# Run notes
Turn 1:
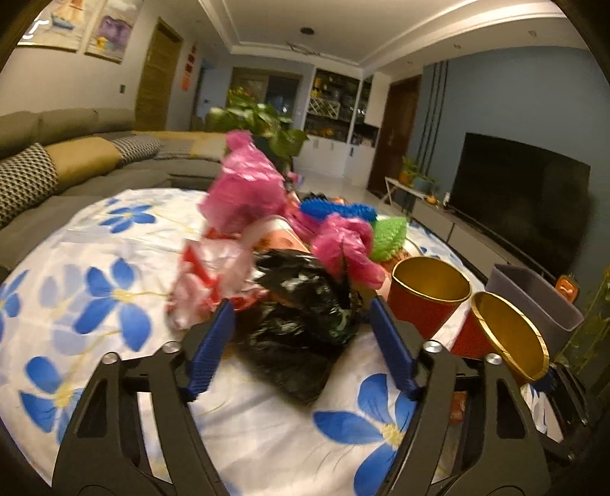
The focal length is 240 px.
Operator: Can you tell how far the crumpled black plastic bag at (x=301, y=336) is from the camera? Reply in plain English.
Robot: The distance between the lens and the crumpled black plastic bag at (x=301, y=336) is 6.4 inches.
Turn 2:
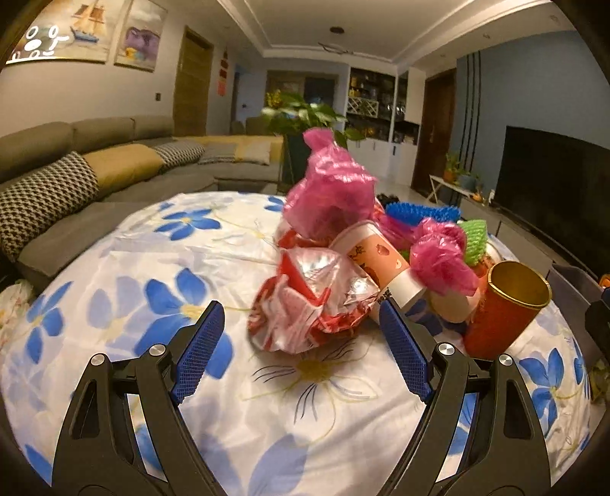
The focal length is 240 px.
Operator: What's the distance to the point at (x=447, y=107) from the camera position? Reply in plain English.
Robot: Relative to the camera, the point at (x=447, y=107) sits at a depth of 107.3 inches.
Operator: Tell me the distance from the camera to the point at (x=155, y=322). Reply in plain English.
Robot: Looking through the camera, the point at (x=155, y=322) is about 5.7 inches away.
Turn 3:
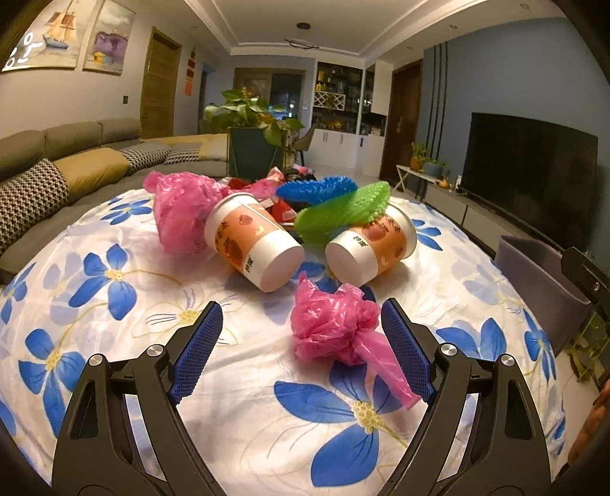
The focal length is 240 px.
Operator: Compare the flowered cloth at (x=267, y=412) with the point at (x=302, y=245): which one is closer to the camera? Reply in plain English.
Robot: Comparing the flowered cloth at (x=267, y=412) with the point at (x=302, y=245), the nearer to the camera is the flowered cloth at (x=267, y=412).
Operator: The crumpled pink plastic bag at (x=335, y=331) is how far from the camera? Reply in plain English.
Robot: The estimated depth of the crumpled pink plastic bag at (x=335, y=331) from the camera is 5.3 inches.
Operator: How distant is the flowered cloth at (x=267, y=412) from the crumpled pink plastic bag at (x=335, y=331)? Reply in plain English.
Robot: The crumpled pink plastic bag at (x=335, y=331) and the flowered cloth at (x=267, y=412) are 2.6 inches apart.
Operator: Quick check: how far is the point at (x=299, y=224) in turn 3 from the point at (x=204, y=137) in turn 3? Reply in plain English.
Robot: The distance of the point at (x=299, y=224) in turn 3 from the point at (x=204, y=137) in turn 3 is about 88.2 inches.
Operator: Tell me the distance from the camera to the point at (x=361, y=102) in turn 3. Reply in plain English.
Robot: Looking through the camera, the point at (x=361, y=102) in turn 3 is about 163.4 inches away.
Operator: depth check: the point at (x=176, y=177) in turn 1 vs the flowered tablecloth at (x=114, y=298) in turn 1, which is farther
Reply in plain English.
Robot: Between the point at (x=176, y=177) in turn 1 and the flowered tablecloth at (x=114, y=298) in turn 1, the object deeper in the scene is the point at (x=176, y=177) in turn 1.
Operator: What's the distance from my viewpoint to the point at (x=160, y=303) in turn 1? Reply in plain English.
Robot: The point at (x=160, y=303) in turn 1 is at a depth of 7.1 inches.
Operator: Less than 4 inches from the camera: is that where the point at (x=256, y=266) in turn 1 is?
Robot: no
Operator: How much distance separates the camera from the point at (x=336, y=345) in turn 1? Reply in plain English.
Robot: The camera is separated from the point at (x=336, y=345) in turn 1 by 6.2 inches.
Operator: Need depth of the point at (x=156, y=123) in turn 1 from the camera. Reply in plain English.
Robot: From where the picture was taken, the point at (x=156, y=123) in turn 1 is about 95.9 inches away.
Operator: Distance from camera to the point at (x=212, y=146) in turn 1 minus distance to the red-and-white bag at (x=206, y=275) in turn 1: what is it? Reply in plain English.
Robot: The point at (x=212, y=146) in turn 1 is more remote from the camera than the red-and-white bag at (x=206, y=275) in turn 1 by 66.0 inches.
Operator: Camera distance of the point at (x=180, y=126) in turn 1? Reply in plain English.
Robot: From the lens, the point at (x=180, y=126) in turn 1 is about 126.5 inches away.
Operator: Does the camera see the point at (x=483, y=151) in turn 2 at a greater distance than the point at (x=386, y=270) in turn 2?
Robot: yes
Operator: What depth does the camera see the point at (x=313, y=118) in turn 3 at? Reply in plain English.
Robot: The point at (x=313, y=118) in turn 3 is at a depth of 176.0 inches.
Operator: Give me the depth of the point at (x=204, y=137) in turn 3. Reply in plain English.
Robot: The depth at the point at (x=204, y=137) in turn 3 is 79.2 inches.
